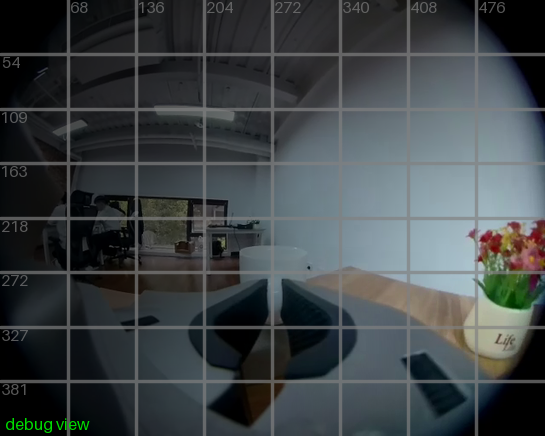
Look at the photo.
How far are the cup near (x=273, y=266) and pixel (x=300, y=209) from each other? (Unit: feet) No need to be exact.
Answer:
5 ft.
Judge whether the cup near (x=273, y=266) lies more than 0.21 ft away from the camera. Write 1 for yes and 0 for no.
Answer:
1
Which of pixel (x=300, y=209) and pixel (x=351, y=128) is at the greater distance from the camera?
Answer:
Pixel (x=300, y=209).
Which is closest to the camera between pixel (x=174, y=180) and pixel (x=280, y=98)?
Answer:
Pixel (x=280, y=98).
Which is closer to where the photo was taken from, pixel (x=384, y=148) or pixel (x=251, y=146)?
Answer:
Pixel (x=384, y=148).
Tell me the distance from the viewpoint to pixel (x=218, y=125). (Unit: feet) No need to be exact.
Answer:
8 ft.
